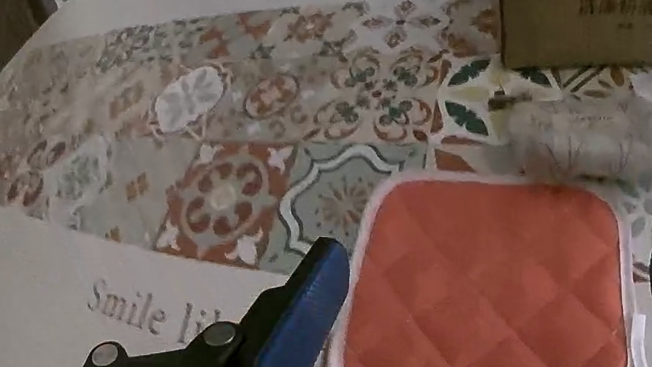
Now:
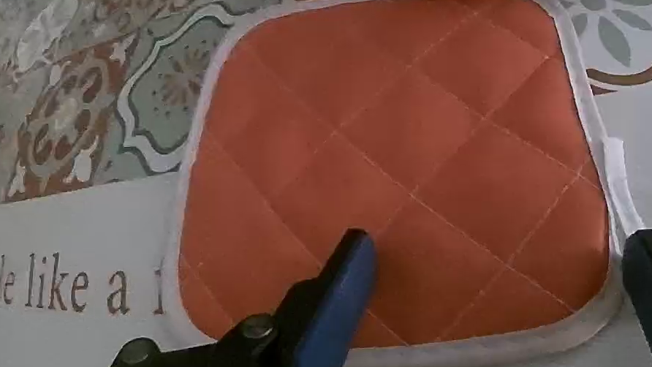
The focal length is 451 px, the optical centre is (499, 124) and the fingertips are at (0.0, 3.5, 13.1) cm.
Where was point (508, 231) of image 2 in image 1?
[565, 361]
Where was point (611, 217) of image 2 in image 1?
[628, 363]
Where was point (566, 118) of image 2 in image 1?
[613, 296]
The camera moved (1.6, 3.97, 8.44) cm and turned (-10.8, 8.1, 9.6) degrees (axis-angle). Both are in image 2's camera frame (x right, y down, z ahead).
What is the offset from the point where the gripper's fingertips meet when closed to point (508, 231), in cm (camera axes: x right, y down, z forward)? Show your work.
Match in image 1: (565, 361)
Lens distortion: too large to triangulate
Depth: about 12.5 cm
Right of the camera = (x - centre x) * depth / focal length = (508 - 499) * 12.5 / 451 = 0.2 cm
Down from the camera = (y - centre y) * depth / focal length = (231 - 124) * 12.5 / 451 = 3.0 cm
Offset = (right, down, depth) - fingertips = (0.2, 3.0, 12.5) - (0.0, 3.5, 13.1) = (0.2, -0.5, -0.6) cm
Is that point where the fingertips would close? yes
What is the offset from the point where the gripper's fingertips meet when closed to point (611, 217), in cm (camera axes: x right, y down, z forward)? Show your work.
Match in image 1: (628, 363)
Lens distortion: too large to triangulate
Depth: about 12.8 cm
Right of the camera = (x - centre x) * depth / focal length = (611 - 499) * 12.8 / 451 = 3.2 cm
Down from the camera = (y - centre y) * depth / focal length = (217 - 124) * 12.8 / 451 = 2.6 cm
Offset = (right, down, depth) - fingertips = (3.2, 2.6, 12.8) - (0.0, 3.5, 13.1) = (3.2, -0.9, -0.3) cm
Is that point where the fingertips would close? maybe
